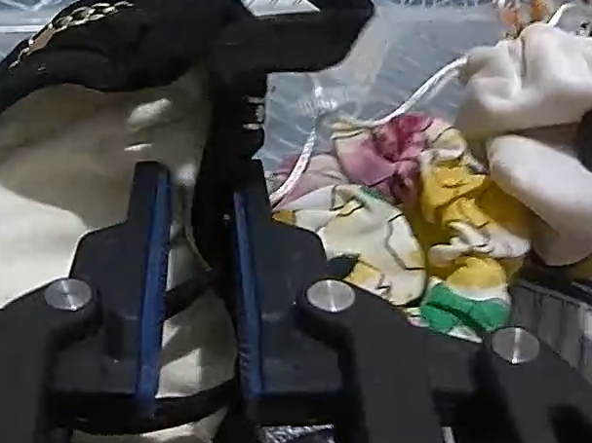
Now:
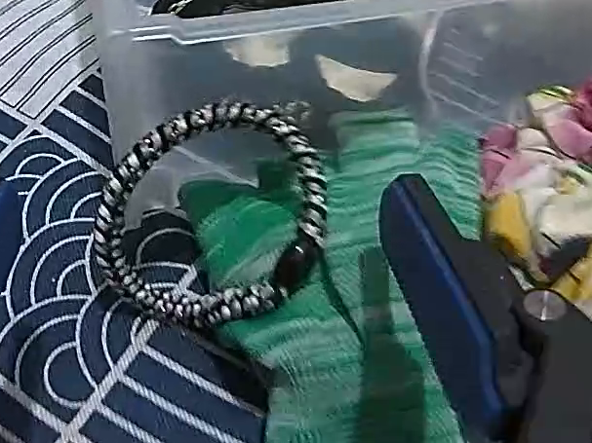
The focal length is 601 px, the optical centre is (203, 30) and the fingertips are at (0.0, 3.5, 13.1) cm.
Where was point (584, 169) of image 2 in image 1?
[372, 196]
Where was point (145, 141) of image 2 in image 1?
out of view
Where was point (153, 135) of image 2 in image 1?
out of view
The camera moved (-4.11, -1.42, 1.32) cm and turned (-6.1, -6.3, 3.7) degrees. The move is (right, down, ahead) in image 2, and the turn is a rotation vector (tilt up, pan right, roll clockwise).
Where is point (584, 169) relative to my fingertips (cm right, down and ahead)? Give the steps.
Same point in image 1: (372, 196)
Lens distortion: too large to triangulate
Estimated depth ~ 14.0 cm
Right of the camera ~ 10.7 cm
Down from the camera ~ 3.9 cm
From the fingertips = (right, down, depth) - fingertips = (10.7, 3.9, 14.0) - (0.0, 3.5, 13.1) = (10.7, 0.4, 0.9) cm
If I closed now, would that point be between the fingertips? no
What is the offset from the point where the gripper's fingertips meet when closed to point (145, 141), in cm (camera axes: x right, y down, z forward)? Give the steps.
Same point in image 1: out of view, so can't triangulate
Estimated depth ~ 14.3 cm
Right of the camera = (x - centre x) * depth / focal length = (145 - 203) * 14.3 / 601 = -1.4 cm
Down from the camera = (y - centre y) * depth / focal length = (141 - 30) * 14.3 / 601 = 2.6 cm
From the fingertips = (right, down, depth) - fingertips = (-1.4, 2.6, 14.3) - (0.0, 3.5, 13.1) = (-1.4, -0.9, 1.2) cm
If I closed now, would that point be between the fingertips? maybe
